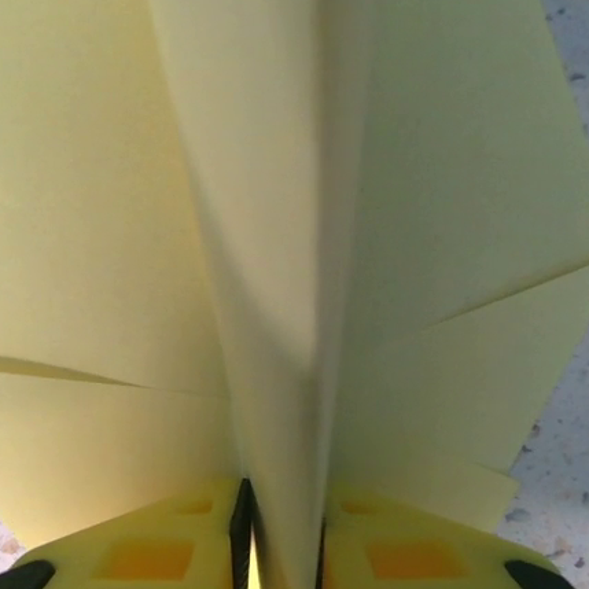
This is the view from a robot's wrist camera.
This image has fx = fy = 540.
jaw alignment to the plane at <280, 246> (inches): right by 0; up by 2
